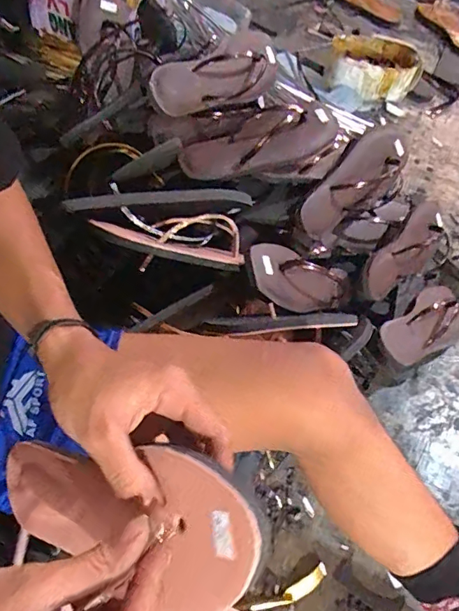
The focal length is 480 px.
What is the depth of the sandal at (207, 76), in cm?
67.5
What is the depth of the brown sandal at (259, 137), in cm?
65.3
